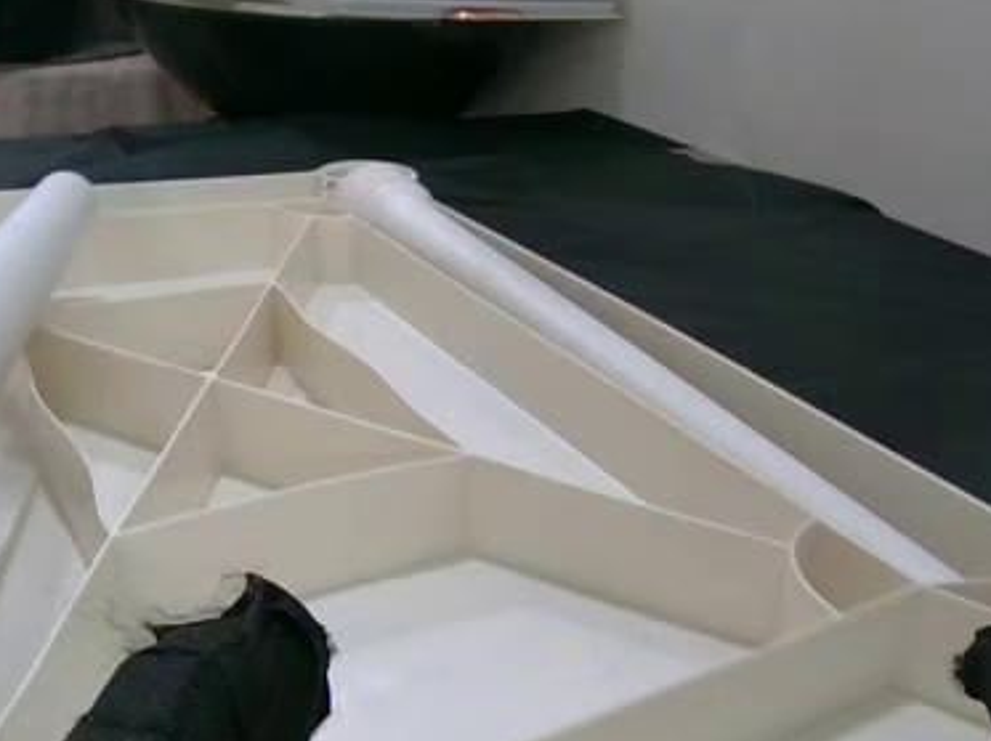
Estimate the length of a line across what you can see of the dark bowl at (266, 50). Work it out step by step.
Real size ≈ 27.7 cm
Edge pixels: (134, 28), (483, 87)
Size in pixels = √((483 - 134)² + (87 - 28)²) = 354 px
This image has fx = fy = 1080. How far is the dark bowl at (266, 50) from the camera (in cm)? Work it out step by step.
Depth = focal length · real size / size in pixels = 1080 · 27.7 / 354 = 84.5 cm
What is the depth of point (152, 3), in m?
0.81
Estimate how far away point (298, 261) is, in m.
0.46
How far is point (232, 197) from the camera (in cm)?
50.1
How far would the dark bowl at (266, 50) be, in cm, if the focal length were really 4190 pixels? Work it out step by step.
Depth = focal length · real size / size in pixels = 4190 · 27.7 / 354 = 327.9 cm
